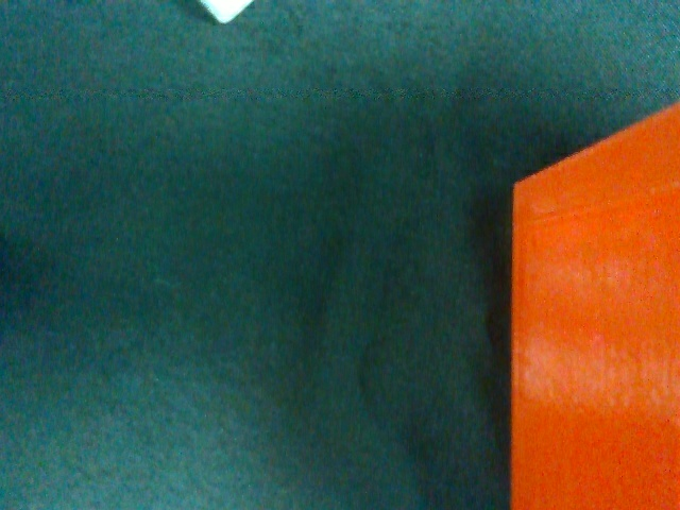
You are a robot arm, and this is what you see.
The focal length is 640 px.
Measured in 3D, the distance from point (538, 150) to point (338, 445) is 0.085 m.
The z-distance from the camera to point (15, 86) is 0.156 m.
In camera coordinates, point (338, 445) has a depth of 0.154 m.
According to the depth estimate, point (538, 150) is 0.153 m from the camera.
